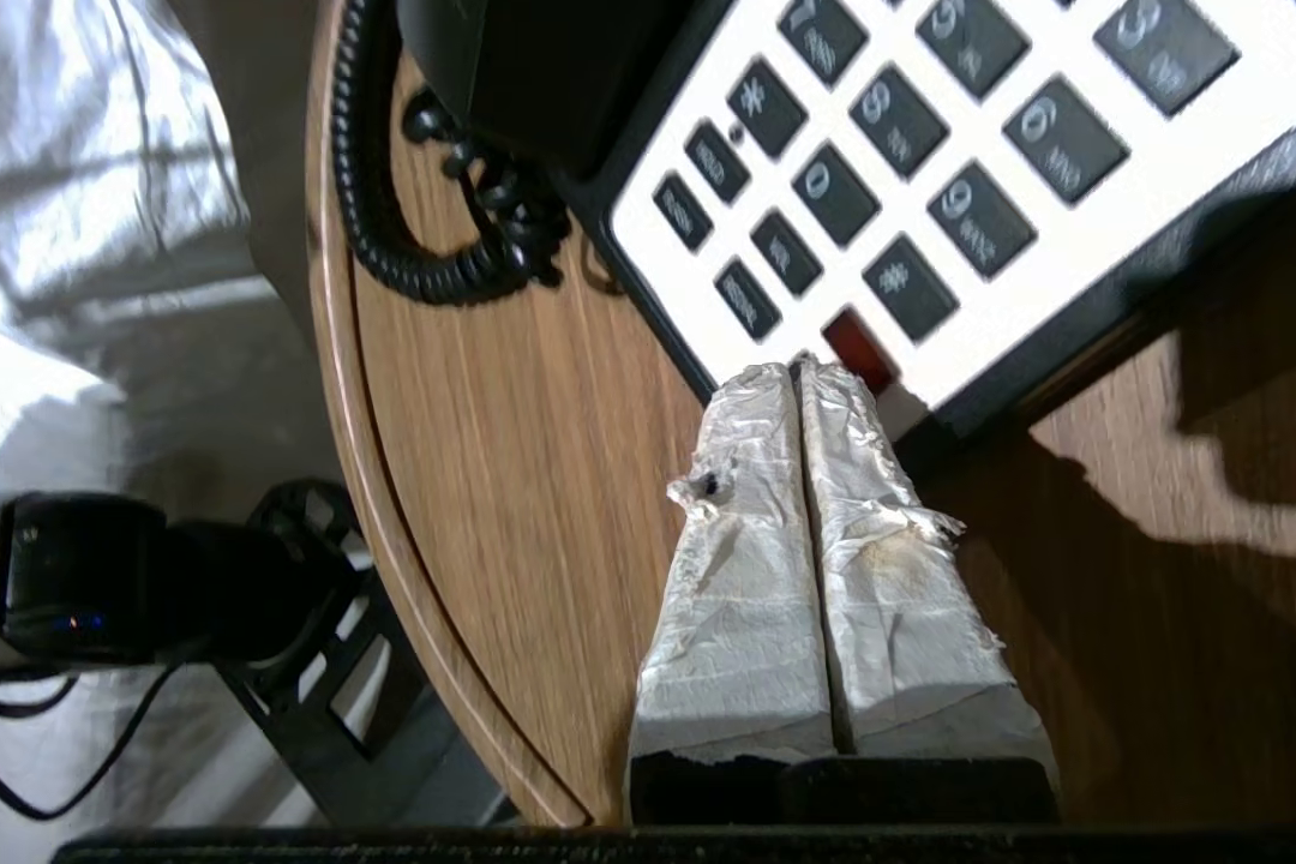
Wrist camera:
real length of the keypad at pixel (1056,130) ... 1.5 centimeters.
